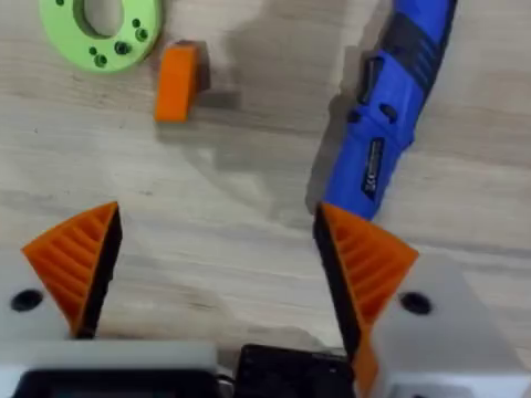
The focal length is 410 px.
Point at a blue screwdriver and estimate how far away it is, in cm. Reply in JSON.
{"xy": [395, 100], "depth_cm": 29.4}
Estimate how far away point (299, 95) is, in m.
0.33
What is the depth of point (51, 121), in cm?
35.4
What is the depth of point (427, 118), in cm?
33.7
